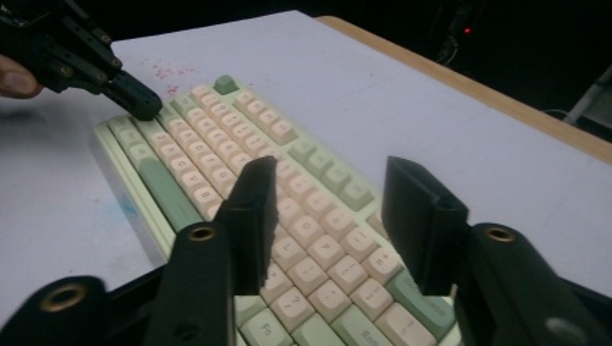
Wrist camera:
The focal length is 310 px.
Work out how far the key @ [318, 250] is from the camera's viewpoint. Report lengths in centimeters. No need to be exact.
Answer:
19 centimeters.
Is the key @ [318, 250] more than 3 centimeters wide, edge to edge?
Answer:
Nope.
